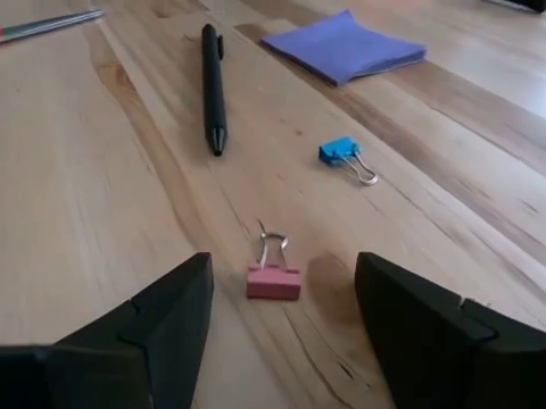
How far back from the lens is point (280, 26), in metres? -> Depth: 0.272 metres.
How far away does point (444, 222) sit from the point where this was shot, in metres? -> 0.133 metres from the camera.
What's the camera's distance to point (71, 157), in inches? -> About 5.9 inches from the camera.
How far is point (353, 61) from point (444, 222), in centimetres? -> Roughly 12.8 centimetres in a straight line.
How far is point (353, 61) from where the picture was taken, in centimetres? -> Estimated at 22.2 centimetres.
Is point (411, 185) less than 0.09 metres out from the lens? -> no
